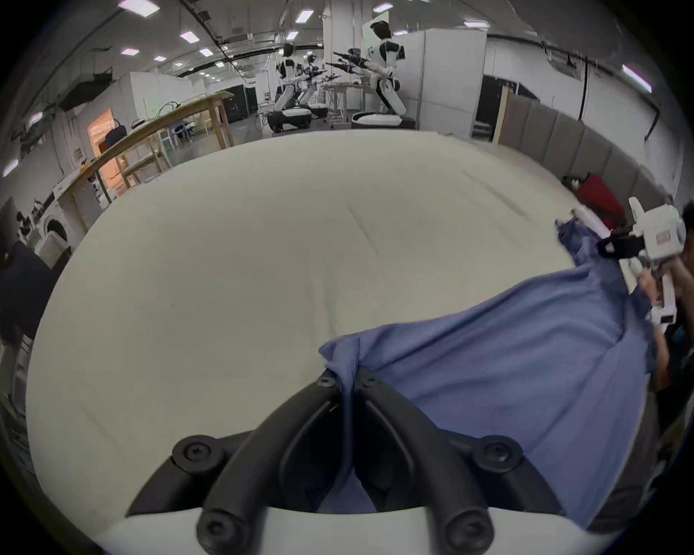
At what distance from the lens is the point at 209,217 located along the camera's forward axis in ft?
0.906

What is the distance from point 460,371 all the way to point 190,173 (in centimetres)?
76.6

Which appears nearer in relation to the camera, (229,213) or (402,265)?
(402,265)

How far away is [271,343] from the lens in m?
0.151

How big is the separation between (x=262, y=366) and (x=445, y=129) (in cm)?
326.6

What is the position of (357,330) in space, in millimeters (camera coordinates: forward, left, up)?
(159, -8, -42)

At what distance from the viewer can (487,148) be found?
691 mm

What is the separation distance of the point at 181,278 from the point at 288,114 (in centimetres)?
343.5

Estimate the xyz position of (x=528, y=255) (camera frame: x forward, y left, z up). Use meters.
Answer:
(0.224, -0.262, 0.031)

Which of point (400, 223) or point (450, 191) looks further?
point (450, 191)

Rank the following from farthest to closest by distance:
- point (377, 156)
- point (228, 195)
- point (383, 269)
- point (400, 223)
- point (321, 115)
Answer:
point (321, 115) > point (377, 156) > point (228, 195) > point (400, 223) > point (383, 269)

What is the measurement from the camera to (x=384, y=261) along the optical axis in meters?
0.209

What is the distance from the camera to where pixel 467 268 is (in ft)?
0.670

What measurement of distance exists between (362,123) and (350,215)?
88.06 inches

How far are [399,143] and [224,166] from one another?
0.516 meters

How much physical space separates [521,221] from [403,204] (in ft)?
0.765

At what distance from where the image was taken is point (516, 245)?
23.6 cm

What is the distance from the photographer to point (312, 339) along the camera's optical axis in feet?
0.507

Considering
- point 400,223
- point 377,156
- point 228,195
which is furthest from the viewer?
point 377,156

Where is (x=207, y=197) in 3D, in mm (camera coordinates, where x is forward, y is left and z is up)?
(329, 274, 158)

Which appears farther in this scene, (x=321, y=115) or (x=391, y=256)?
(x=321, y=115)

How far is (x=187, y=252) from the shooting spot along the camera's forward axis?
222mm

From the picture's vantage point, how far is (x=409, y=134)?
2.229ft
